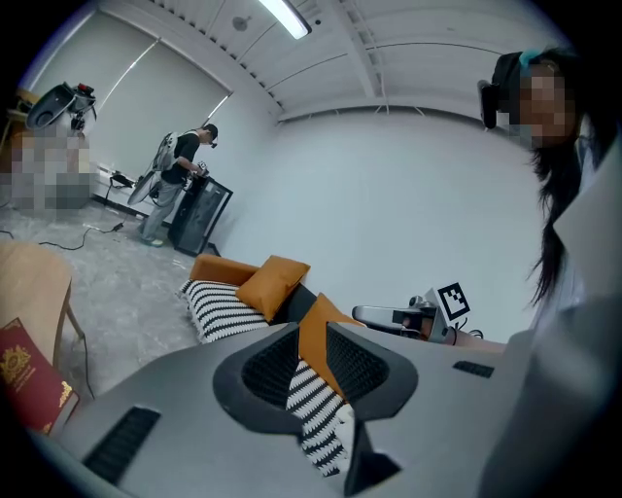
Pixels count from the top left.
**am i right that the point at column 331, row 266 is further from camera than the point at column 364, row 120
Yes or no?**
No.

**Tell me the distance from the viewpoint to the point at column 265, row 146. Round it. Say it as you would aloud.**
Two hundred thirty-one centimetres.

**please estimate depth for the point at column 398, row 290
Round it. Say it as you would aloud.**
Eighty centimetres.

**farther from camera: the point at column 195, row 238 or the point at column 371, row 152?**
The point at column 195, row 238.

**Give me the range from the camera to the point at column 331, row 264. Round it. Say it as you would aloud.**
One hundred eight centimetres.

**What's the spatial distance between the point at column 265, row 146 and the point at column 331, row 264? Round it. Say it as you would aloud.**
Two hundred fifty-six centimetres.

